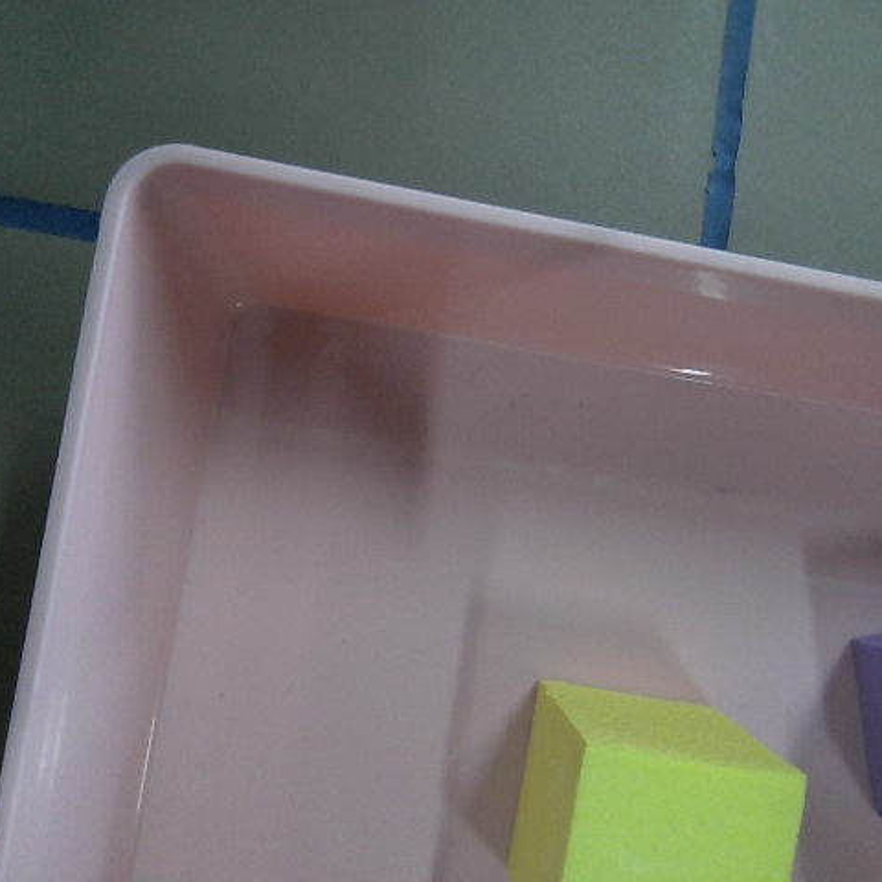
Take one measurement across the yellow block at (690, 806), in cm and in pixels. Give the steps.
True size ≈ 8.2 cm
Opposite edges: (524, 779), (800, 825)
Size in pixels = √((800 - 524)² + (825 - 779)²) = 280 px
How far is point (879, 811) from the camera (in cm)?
29.1
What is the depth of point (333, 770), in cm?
27.6
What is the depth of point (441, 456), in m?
0.284
